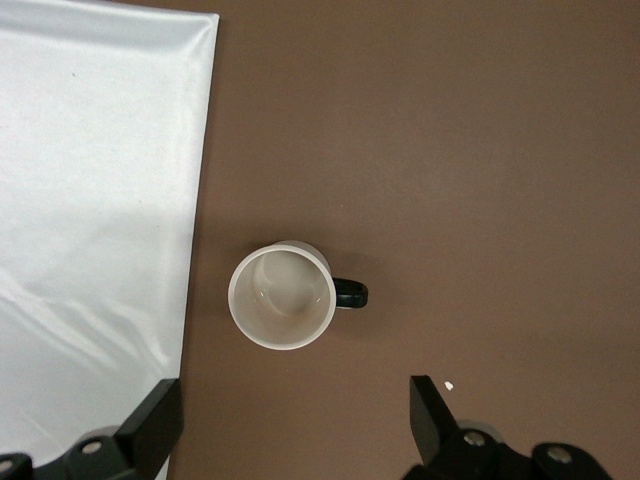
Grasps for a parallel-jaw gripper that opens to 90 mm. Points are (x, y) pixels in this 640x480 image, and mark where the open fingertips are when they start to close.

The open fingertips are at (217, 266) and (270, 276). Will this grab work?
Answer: Yes

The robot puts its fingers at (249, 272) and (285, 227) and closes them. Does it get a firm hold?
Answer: No

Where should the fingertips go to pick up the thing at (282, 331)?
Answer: [[289, 313], [290, 355]]

